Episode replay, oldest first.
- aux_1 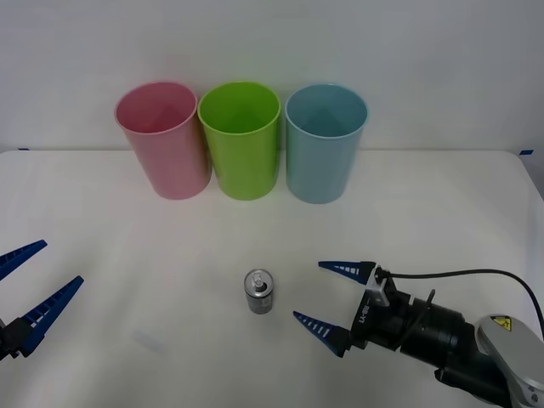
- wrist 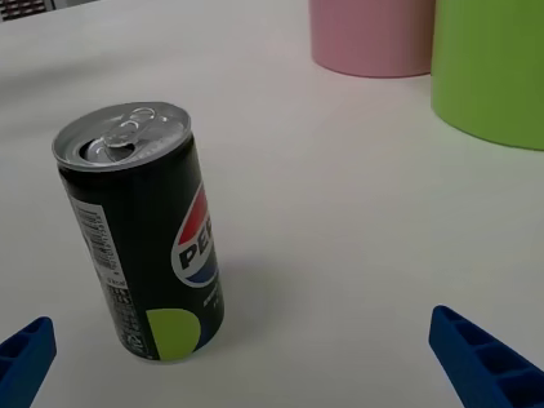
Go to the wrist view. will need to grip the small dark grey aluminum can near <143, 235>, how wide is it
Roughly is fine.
Probably around 5 cm.
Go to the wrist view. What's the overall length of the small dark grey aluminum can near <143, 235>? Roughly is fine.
Roughly 11 cm.
